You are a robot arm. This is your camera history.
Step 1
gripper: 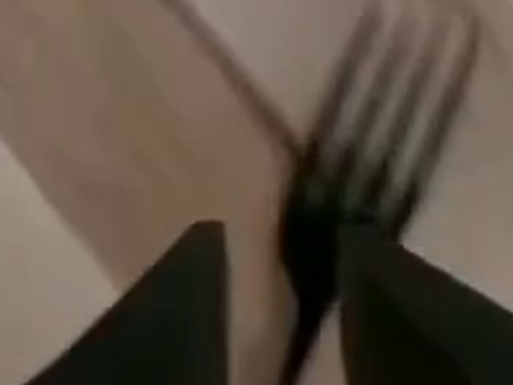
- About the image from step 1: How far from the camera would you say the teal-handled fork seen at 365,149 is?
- 15.4 centimeters.
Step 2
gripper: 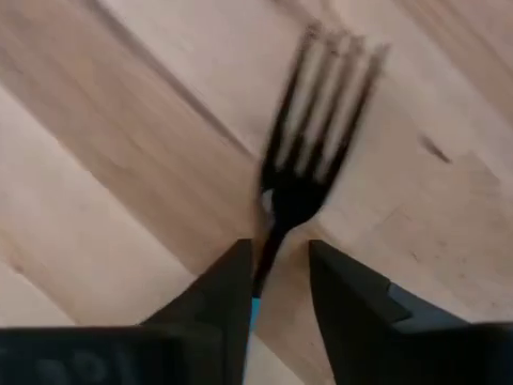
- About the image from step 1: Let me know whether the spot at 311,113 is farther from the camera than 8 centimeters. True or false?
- True.
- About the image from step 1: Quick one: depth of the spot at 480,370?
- 6.9 centimeters.
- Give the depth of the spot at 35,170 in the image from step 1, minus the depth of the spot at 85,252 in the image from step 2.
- 3.5 centimeters.
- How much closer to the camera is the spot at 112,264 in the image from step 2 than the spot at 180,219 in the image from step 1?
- 3.5 centimeters.
